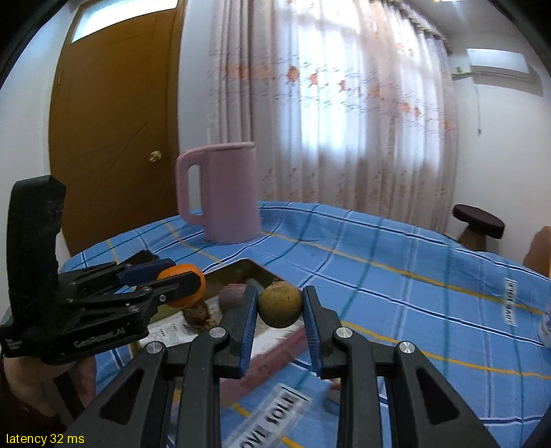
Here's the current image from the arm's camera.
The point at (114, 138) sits 72.3 cm from the camera.
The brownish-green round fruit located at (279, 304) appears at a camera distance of 10.7 cm.
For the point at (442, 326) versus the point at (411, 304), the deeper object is the point at (411, 304).
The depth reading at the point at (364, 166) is 128.1 cm.
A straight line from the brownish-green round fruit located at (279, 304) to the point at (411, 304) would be 25.6 cm long.
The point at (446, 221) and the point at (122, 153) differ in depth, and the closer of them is the point at (122, 153).
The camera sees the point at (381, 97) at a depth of 103.9 cm.
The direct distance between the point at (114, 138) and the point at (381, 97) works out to 157.8 cm.
